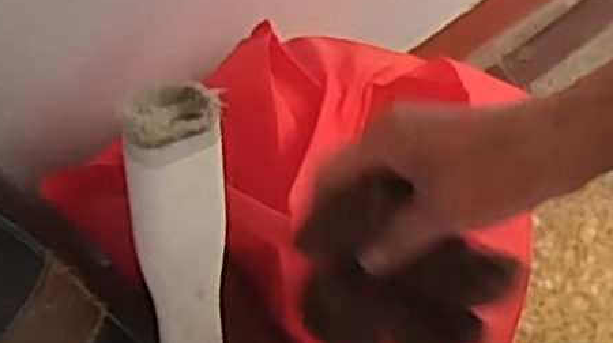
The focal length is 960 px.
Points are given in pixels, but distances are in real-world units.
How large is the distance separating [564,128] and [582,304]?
987mm

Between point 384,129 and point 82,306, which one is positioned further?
point 82,306

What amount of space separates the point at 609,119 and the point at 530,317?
973mm

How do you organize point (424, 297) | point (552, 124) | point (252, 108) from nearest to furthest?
1. point (552, 124)
2. point (424, 297)
3. point (252, 108)

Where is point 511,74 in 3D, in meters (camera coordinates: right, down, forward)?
(0.300, -0.142, 1.393)

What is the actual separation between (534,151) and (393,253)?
0.09m

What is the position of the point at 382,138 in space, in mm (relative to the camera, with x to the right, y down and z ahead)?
(33, -15, 418)

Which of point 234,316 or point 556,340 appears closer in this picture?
point 234,316

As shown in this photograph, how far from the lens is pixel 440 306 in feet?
1.48

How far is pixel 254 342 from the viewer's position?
2.202 feet

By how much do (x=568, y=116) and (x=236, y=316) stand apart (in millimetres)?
342

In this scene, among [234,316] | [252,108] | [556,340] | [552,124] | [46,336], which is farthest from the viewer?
[556,340]

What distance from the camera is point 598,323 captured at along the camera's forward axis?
4.303 ft

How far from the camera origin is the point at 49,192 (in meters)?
0.62

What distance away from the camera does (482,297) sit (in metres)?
0.47

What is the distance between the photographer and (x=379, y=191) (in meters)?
0.44

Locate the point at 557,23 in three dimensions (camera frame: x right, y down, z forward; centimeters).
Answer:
(37.3, -21.9, 141.1)

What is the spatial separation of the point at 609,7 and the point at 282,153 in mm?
971

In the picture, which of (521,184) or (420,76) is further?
(420,76)

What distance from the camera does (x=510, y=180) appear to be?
398 millimetres

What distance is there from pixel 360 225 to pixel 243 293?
235 mm

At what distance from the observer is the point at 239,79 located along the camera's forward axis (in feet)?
2.00

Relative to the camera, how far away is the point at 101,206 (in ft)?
2.06
